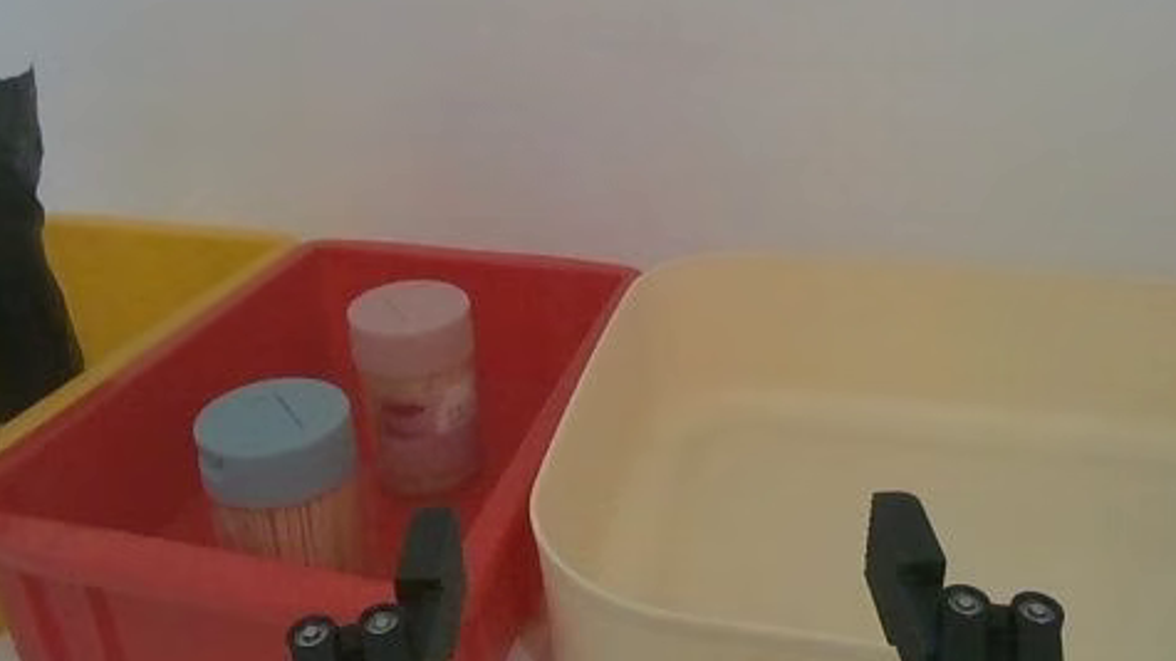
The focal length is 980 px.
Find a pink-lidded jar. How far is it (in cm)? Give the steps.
Position in the image: (412, 332)
Edge pixels: (404, 283), (436, 491)
Span in pixels = sqrt((436 - 404)^2 + (491 - 283)^2) = 210 px
Actual span: about 9.1 cm
Distance from the camera = focal length * actual span / span in pixels = 980 * 9.1 / 210 = 42.5 cm
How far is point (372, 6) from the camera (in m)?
0.52
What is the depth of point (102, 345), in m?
0.56
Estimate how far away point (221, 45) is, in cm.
55.1
